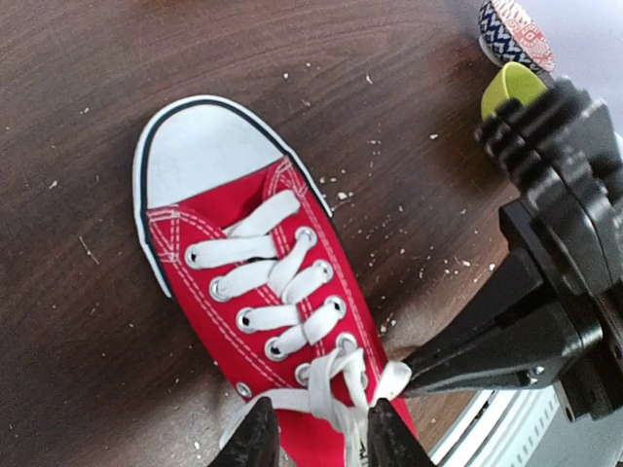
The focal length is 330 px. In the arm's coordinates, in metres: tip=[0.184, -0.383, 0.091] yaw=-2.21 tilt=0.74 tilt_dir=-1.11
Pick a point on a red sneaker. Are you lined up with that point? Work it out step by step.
Red sneaker: at (238, 238)
Where the gripper would land if it went straight down: (308, 403)
Offset right in the picture ≈ -0.023 m
Offset up in the picture ≈ 0.061 m
Picture right, in the arm's axes = (cos(yaw), sin(yaw)) = (cos(-2.21), sin(-2.21)) = (-0.597, -0.803)
Picture up, in the arm's axes = (-sin(yaw), cos(yaw)) = (0.803, -0.597)
Move = offset right × picture right + offset up × picture up = -0.023 × (-0.597, -0.803) + 0.061 × (0.803, -0.597) = (0.063, -0.018) m
Target = tip + move = (0.184, -0.383) + (0.063, -0.018) = (0.247, -0.401) m
Length of the move = √(0.063² + (-0.018)²) = 0.066 m
Lined up (within 0.02 m)? 0.066 ≥ 0.02, so no
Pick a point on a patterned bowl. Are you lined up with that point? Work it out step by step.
Patterned bowl: at (511, 38)
Where the gripper would land if it went straight down: (308, 403)
Offset right in the picture ≈ 0.211 m
Offset up in the picture ≈ 0.289 m
Picture right, in the arm's axes = (cos(yaw), sin(yaw)) = (cos(-2.21), sin(-2.21)) = (-0.597, -0.803)
Picture up, in the arm's axes = (-sin(yaw), cos(yaw)) = (0.803, -0.597)
Move = offset right × picture right + offset up × picture up = 0.211 × (-0.597, -0.803) + 0.289 × (0.803, -0.597) = (0.106, -0.342) m
Target = tip + move = (0.184, -0.383) + (0.106, -0.342) = (0.290, -0.725) m
Length of the move = √(0.106² + (-0.342)²) = 0.358 m
Lined up (within 0.02 m)? 0.358 ≥ 0.02, so no
